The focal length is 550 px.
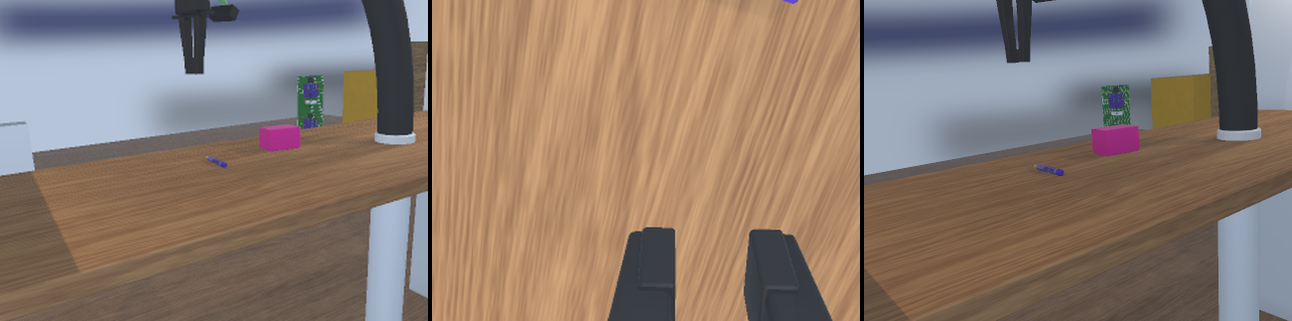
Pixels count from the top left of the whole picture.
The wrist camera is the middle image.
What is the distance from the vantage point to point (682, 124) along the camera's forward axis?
311 mm

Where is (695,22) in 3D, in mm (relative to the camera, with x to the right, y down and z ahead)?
(26, -71, 283)

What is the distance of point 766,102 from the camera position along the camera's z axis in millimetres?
301

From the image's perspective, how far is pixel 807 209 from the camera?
1.089 feet

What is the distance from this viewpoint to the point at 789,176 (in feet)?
1.057

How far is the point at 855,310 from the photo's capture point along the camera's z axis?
0.367m

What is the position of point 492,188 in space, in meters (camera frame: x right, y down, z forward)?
(-0.095, 0.017, 0.341)

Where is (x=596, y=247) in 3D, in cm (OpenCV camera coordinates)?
(-3.2, 5.6, 35.7)

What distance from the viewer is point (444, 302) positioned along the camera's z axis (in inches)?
15.33

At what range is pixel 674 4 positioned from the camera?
11.01 inches

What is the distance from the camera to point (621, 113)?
1.018ft

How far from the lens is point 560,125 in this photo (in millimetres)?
317
